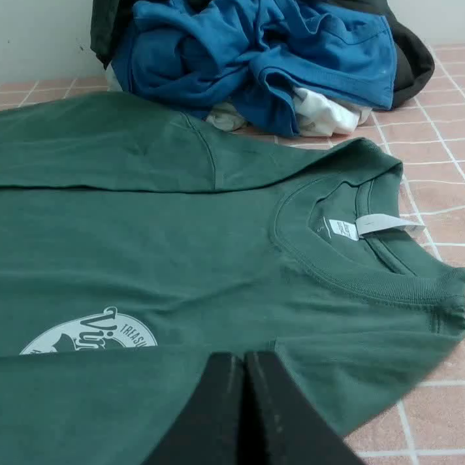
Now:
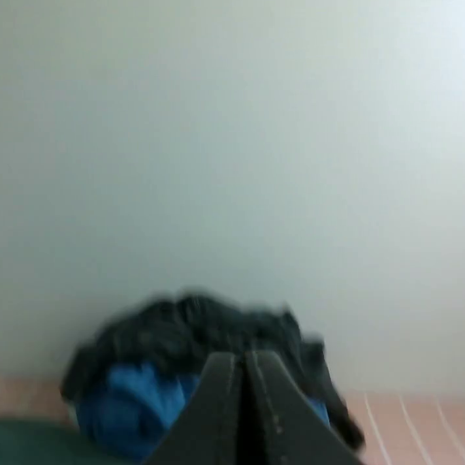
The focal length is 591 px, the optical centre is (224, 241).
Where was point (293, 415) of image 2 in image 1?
on the gripper
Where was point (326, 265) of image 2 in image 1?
out of view
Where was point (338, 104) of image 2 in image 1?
out of view
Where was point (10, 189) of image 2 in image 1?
out of view
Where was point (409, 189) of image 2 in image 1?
out of view
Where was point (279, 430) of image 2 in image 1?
on the gripper
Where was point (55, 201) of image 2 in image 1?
out of view
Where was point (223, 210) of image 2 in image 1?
out of view
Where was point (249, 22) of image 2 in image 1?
out of view
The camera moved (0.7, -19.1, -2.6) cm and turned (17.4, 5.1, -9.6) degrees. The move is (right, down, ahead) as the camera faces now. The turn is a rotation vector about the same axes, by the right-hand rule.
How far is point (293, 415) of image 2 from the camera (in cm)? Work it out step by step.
In image 1: it moves with the camera, so can't triangulate
Depth by eye ~ 8.8 cm
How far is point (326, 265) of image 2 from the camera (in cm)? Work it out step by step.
In image 1: out of view, so can't triangulate
Depth by eye ~ 70.3 cm
